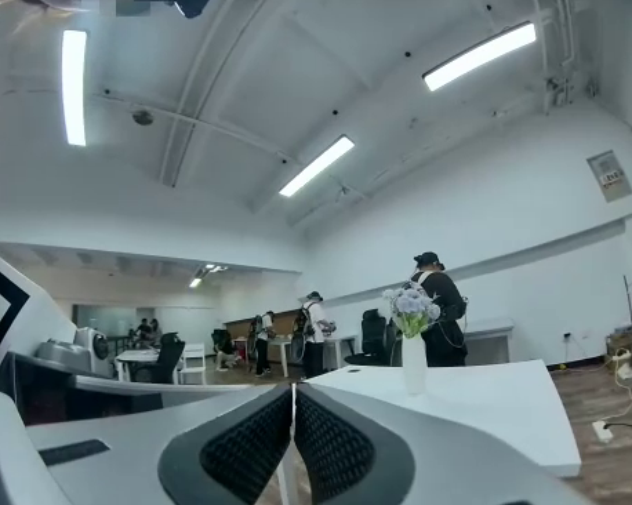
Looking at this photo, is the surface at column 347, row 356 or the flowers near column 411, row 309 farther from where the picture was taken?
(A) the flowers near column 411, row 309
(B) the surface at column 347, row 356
B
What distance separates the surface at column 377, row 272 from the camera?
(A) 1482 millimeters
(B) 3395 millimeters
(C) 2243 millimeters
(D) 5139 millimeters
B
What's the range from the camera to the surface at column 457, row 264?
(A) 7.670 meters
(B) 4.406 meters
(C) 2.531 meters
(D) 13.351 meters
C
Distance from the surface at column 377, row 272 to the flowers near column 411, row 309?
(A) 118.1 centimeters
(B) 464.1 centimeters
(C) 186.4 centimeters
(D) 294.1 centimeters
D
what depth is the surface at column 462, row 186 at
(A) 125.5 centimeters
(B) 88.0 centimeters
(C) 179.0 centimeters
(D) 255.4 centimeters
D
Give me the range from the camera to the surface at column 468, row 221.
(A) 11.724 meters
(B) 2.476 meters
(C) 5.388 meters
B
